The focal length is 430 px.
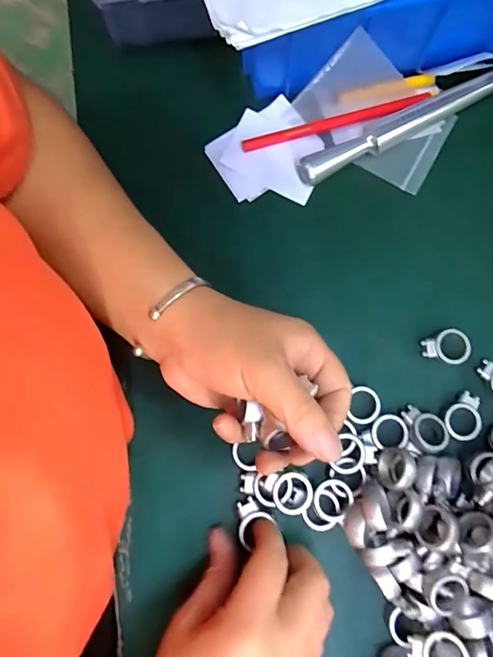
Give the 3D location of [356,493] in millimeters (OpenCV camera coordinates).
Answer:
(75, 111, 294)

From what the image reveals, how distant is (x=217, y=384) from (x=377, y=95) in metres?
0.27

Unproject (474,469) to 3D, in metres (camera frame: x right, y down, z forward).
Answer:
(0.152, 0.093, 0.283)

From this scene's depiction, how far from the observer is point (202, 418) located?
306 millimetres

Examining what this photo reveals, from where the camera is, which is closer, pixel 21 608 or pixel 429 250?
pixel 21 608

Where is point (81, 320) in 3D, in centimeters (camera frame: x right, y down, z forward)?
(-8.1, -0.5, 22.0)

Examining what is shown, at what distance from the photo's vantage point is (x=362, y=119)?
1.098ft

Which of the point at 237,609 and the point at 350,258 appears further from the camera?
the point at 350,258

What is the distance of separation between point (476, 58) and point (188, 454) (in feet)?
1.22

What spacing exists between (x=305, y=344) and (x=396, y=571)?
162 millimetres

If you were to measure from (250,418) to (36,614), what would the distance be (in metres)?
0.12

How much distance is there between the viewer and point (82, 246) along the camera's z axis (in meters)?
0.24

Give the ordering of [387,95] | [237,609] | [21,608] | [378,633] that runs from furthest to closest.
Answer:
[387,95]
[378,633]
[237,609]
[21,608]

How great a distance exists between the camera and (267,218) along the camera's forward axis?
0.33 m

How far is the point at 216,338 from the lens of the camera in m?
0.21

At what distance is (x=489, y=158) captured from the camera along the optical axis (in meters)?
0.33

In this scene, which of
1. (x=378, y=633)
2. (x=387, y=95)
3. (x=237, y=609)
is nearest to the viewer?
(x=237, y=609)

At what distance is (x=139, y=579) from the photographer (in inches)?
11.58

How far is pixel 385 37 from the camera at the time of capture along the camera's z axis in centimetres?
29.2

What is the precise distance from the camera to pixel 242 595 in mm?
239

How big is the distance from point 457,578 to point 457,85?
1.147 ft

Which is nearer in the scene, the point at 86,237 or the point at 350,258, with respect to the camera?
the point at 86,237

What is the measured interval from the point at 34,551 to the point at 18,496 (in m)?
0.03
